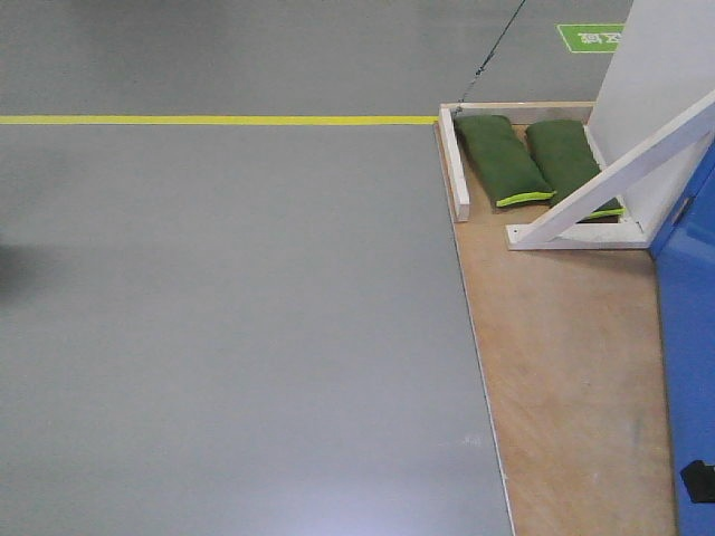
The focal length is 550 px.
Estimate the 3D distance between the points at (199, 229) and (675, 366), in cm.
140.1
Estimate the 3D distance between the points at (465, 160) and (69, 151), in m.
1.475
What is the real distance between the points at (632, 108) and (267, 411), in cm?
140.8
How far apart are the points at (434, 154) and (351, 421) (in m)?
1.059
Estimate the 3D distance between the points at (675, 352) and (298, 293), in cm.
99.3
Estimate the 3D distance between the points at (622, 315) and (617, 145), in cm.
60.5
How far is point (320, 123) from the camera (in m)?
2.140
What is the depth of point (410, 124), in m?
2.136
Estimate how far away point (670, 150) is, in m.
1.408
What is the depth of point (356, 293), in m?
1.606
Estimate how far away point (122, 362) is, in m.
1.490
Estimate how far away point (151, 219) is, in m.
1.858
